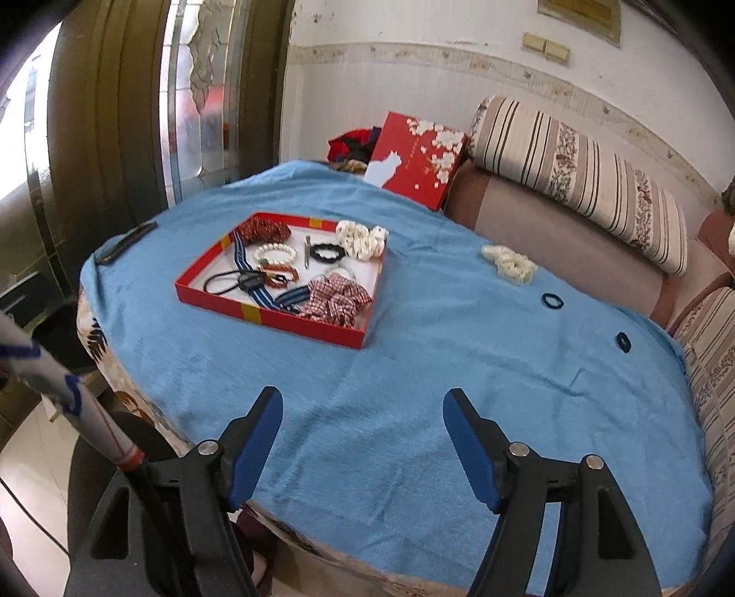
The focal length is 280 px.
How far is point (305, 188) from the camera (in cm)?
69.2
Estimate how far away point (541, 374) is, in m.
0.335
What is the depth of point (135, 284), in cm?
34.4
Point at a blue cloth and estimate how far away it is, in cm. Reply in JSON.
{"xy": [413, 367], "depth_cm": 31.7}
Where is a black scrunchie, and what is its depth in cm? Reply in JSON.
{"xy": [327, 251], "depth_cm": 45.7}
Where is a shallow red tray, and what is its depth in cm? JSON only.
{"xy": [271, 317], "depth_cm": 31.3}
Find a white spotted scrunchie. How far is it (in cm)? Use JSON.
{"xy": [360, 239], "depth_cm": 45.7}
